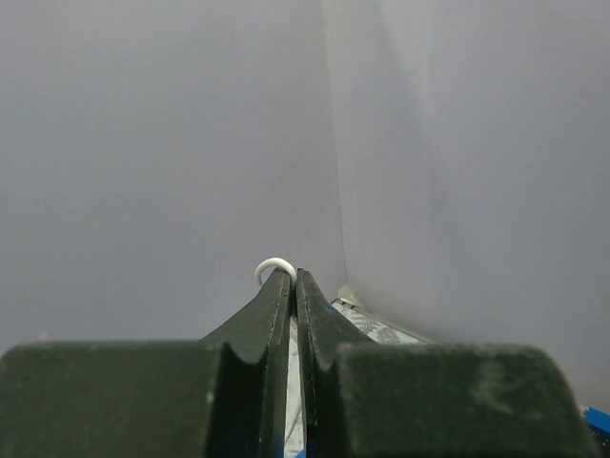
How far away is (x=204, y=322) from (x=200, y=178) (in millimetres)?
270

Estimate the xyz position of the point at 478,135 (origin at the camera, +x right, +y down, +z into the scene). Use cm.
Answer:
(28.6, -15.4, 58.6)

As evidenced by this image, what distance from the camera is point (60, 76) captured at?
469 mm

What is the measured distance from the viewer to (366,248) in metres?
0.905

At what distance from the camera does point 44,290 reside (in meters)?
0.501

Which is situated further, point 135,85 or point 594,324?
point 594,324

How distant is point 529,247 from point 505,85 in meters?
0.261

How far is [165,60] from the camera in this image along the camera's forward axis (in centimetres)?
55.1

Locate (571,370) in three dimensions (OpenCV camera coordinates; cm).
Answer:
(47.0, 23.7, 63.3)

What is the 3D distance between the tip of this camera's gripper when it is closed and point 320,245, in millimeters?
750

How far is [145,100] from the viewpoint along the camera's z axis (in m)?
0.546

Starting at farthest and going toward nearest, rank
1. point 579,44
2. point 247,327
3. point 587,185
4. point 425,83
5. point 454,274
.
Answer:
1. point 454,274
2. point 425,83
3. point 587,185
4. point 579,44
5. point 247,327

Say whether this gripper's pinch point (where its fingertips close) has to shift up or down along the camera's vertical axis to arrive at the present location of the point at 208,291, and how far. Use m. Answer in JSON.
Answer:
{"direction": "down", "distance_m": 0.091}

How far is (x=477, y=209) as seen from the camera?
0.646m

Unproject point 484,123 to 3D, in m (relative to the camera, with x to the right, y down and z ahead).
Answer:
(0.287, -0.167, 0.568)

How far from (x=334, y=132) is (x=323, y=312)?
783 mm

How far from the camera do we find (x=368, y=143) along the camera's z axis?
775mm

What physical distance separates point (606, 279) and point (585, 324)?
3.58 inches

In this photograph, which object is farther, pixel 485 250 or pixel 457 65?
pixel 485 250

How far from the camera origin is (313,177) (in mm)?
824

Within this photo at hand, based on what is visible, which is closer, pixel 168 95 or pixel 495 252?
pixel 168 95

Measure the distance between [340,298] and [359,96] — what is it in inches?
20.82

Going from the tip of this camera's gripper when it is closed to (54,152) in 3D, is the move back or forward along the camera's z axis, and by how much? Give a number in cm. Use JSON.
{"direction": "forward", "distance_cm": 33.4}

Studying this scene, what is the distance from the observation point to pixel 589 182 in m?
0.501

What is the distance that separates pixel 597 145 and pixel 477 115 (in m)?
0.161

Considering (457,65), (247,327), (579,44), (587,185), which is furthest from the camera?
(457,65)

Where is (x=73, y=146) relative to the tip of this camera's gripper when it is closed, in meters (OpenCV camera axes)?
(-0.299, -0.133, 0.347)
